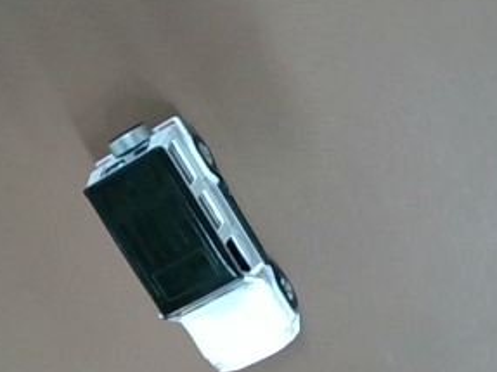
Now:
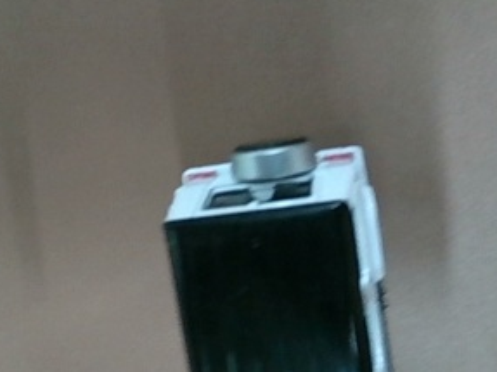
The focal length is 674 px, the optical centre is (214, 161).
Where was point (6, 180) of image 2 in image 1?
[6, 209]
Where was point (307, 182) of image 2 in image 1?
[147, 144]
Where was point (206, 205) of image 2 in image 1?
[103, 174]
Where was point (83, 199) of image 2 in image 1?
[52, 202]
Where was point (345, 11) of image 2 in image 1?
[144, 47]
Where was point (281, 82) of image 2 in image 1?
[128, 97]
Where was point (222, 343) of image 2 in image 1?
[134, 237]
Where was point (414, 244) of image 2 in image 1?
[232, 154]
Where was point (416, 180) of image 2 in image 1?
[218, 120]
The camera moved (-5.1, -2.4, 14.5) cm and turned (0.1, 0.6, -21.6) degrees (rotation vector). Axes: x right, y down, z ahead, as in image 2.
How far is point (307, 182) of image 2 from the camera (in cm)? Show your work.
In image 1: (147, 144)
Lens distortion: small
Corrected for the turn = (147, 144) rotated by (-0.1, -0.6, 21.6) degrees = (151, 120)
Disparity in x = 151 - 307 = -156 px
Pixels from centre = 151 - 214 = -63 px
Depth = (focal length * move right - pixels from centre * move ahead) / disparity = (674 * (-5.1) - (-63) * 14.5) / (-156) = (-3437.4 - (-913.5)) / (-156) = -2523.9 / (-156) = 16.2 cm
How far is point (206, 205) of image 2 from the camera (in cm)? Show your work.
In image 1: (103, 174)
Lens distortion: small
Corrected for the turn = (103, 174) rotated by (-0.1, -0.6, 21.6) degrees = (99, 132)
Disparity in x = 99 - 206 = -107 px
Pixels from centre = 99 - 214 = -115 px
Depth = (focal length * move right - pixels from centre * move ahead) / disparity = (674 * (-5.1) - (-115) * 14.5) / (-107) = (-3437.4 - (-1667.5)) / (-107) = -1769.9 / (-107) = 16.5 cm
